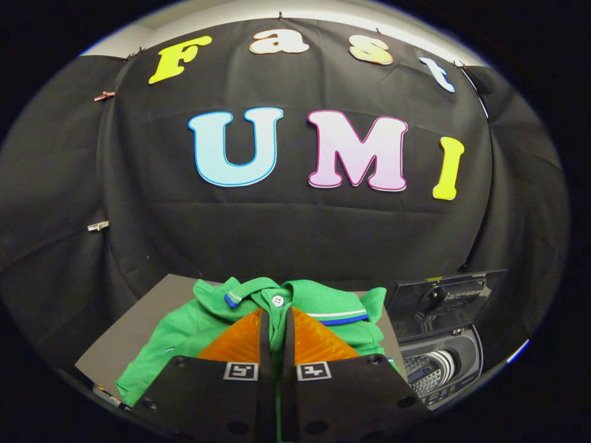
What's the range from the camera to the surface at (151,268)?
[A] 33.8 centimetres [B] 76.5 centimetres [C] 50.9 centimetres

[B] 76.5 centimetres

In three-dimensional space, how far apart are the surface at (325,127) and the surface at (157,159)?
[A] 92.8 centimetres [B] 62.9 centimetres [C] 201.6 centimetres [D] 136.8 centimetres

[B] 62.9 centimetres

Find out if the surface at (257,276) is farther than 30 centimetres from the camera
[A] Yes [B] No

[A] Yes

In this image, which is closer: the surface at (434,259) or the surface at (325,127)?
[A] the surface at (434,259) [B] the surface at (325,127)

[B] the surface at (325,127)

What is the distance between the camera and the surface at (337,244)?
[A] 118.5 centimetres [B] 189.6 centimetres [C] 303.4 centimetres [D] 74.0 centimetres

[D] 74.0 centimetres

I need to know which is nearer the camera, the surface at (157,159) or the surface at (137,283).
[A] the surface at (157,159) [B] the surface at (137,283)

[A] the surface at (157,159)

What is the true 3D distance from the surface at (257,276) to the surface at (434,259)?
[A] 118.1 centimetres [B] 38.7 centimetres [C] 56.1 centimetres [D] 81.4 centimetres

[D] 81.4 centimetres

